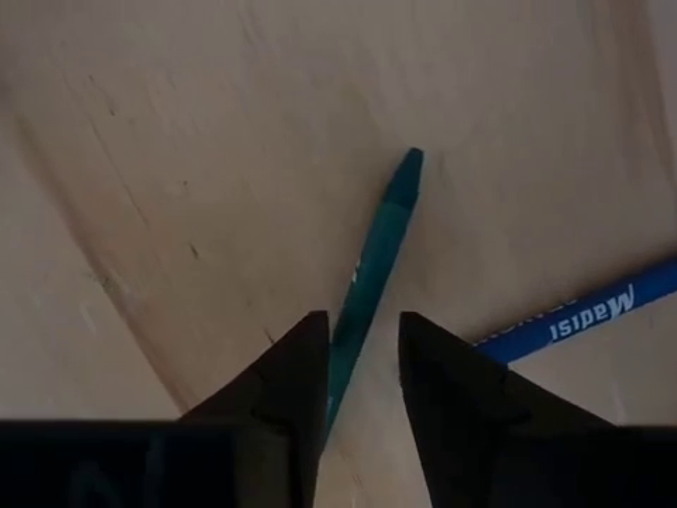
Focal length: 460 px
The distance from the gripper fingertips to the teal crayon near (373,275) is what (centimetres)? Answer in a sentence.
It's 1.5 centimetres.

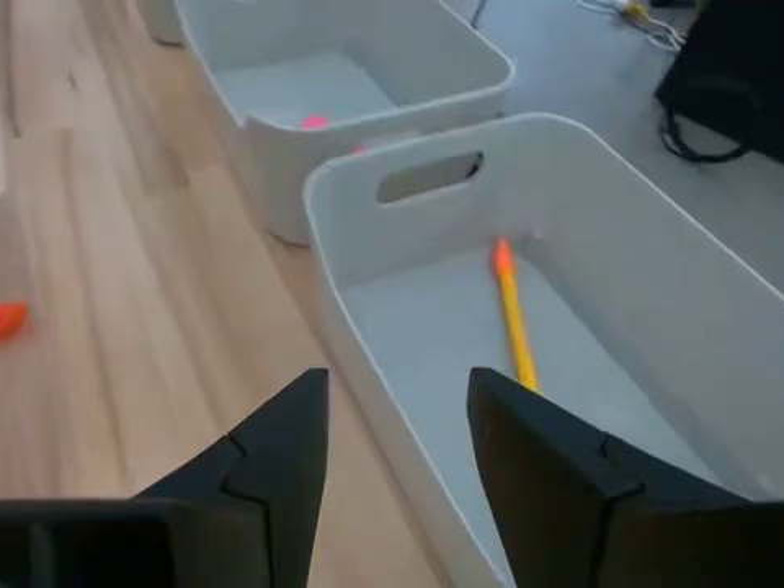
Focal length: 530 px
The distance from the gripper fingertips to the yellow pencil near (512,320) is what (centimetres)? Answer in a sentence.
It's 16.0 centimetres.

